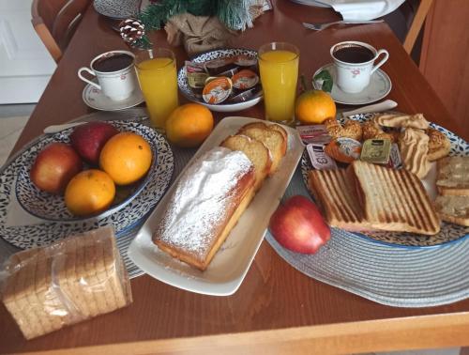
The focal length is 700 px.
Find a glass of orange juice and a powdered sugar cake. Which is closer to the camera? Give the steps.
Glass of orange juice: at (279, 80), depth ~ 118.8 cm
Powdered sugar cake: at (205, 206), depth ~ 95.8 cm
Compare the depths: 95.8 < 118.8
Closer to the camera: powdered sugar cake
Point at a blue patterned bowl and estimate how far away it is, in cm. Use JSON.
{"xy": [56, 202], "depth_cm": 107.0}
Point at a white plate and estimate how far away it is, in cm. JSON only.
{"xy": [236, 239], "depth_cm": 97.3}
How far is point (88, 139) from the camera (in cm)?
110.7
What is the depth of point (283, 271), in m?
0.946
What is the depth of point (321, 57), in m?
1.414
